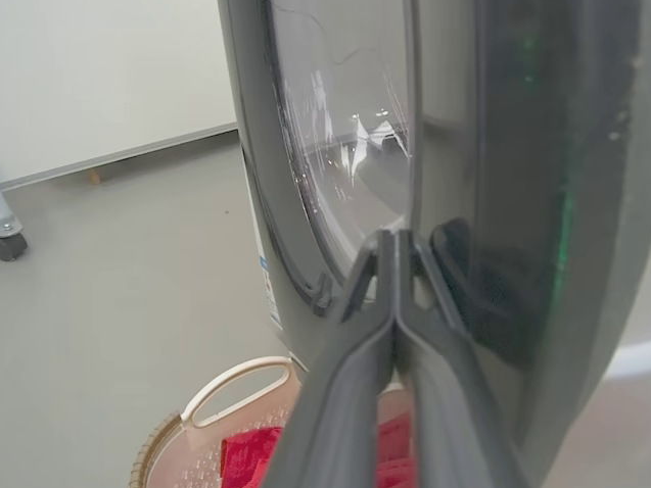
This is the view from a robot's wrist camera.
Which of the spot at pixel (115, 352) and the spot at pixel (97, 117) is at the front, depth-wise? -> The spot at pixel (115, 352) is the nearer one.
Let me know the depth of the spot at pixel (20, 324). Answer in cm. -> I'd say 82.5 centimeters.
Please report how much more distance separates the camera from the spot at pixel (150, 417) than from the spot at pixel (223, 451). Answer in cm. -> The spot at pixel (150, 417) is 20.4 centimeters farther back.
Estimate, in the real 3D scene, the distance from the spot at pixel (51, 192) to the spot at pixel (97, 117). Answer in cm. -> approx 32.9 centimeters
So how far away from us is the spot at pixel (51, 192) in this picture? Answer in cm. -> Maybe 130.1 centimeters.
what depth is the spot at pixel (170, 207) at
Answer in cm. -> I'd say 115.2 centimeters.
